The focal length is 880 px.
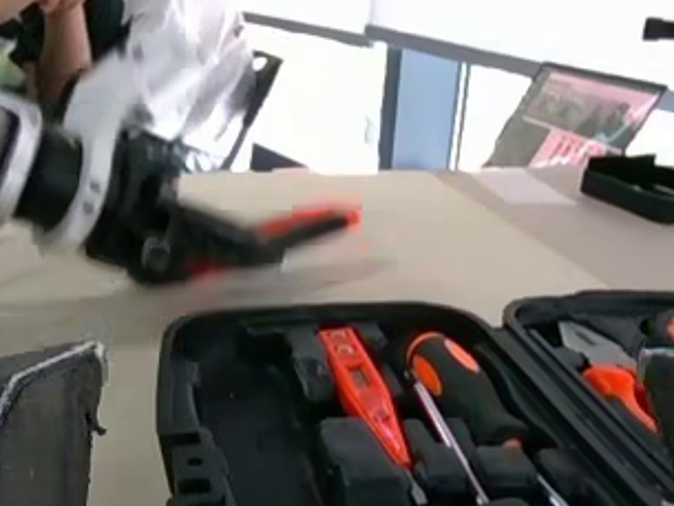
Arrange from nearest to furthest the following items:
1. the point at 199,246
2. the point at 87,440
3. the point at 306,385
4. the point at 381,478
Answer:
1. the point at 87,440
2. the point at 381,478
3. the point at 306,385
4. the point at 199,246

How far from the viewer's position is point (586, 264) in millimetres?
572

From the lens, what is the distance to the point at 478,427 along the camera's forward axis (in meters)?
0.316

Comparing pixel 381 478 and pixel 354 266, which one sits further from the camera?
pixel 354 266

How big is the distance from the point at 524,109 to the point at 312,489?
110.1cm

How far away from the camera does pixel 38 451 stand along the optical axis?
7.7cm

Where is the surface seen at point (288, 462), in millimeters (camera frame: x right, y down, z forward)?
(-17, 74, 303)

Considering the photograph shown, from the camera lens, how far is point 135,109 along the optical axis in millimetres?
404

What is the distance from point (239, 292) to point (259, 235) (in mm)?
52

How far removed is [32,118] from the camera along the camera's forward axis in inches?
14.53

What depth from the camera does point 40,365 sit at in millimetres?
84

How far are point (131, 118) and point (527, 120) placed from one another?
976 millimetres

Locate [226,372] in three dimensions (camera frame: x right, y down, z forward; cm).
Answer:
(-4.6, 5.0, 36.3)

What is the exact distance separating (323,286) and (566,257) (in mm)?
180

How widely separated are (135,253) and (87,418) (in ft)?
1.045

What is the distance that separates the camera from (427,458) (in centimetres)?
29.0

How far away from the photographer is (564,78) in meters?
1.238

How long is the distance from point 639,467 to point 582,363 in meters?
0.086

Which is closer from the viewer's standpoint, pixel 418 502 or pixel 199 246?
pixel 418 502

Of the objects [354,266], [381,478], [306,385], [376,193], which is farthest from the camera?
[376,193]

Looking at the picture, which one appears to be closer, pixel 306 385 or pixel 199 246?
pixel 306 385

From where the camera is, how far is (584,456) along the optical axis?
0.969 ft

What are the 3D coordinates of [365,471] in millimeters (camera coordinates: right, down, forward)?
(10, 70, 276)
